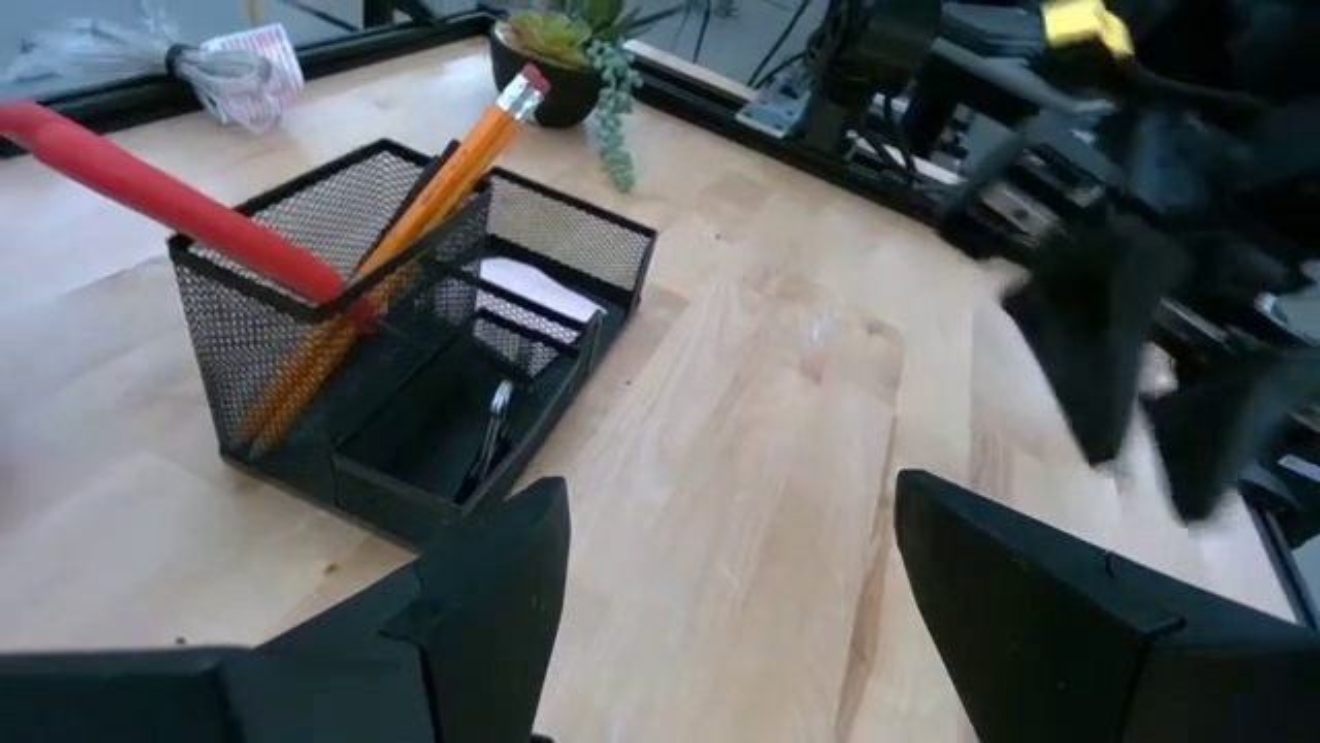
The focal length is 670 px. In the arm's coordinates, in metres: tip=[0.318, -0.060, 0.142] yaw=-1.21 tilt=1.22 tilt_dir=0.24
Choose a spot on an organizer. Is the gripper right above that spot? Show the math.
Organizer: at (378, 446)
Where the gripper would land: below the image
Offset right in the image ≈ -0.086 m
Offset up in the image ≈ 0.116 m
Image right, in the arm's axes = (cos(yaw), sin(yaw)) = (cos(-1.21), sin(-1.21)) = (0.353, -0.936)
Image up, in the arm's axes = (-sin(yaw), cos(yaw)) = (0.936, 0.353)
Move = offset right × image right + offset up × image up = -0.086 × (0.353, -0.936) + 0.116 × (0.936, 0.353) = (0.078, 0.121) m
Goal = tip + move = (0.318, -0.060) + (0.078, 0.121) = (0.396, 0.061) m
Length of the move = √(0.078² + 0.121²) = 0.144 m
Lined up (within 0.02 m)? 0.144 ≥ 0.02, so no
